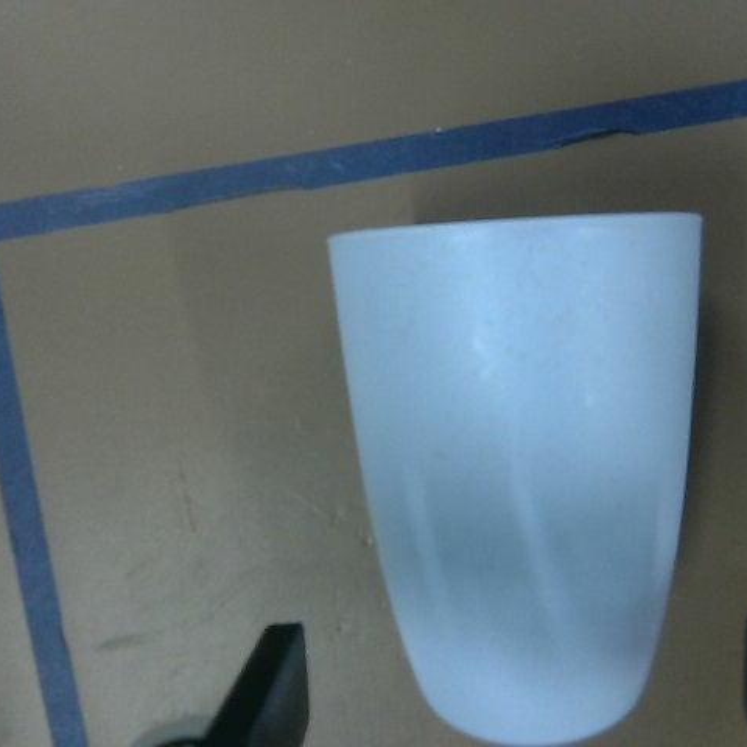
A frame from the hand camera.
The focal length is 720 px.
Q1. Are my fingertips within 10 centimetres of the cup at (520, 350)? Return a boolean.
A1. True

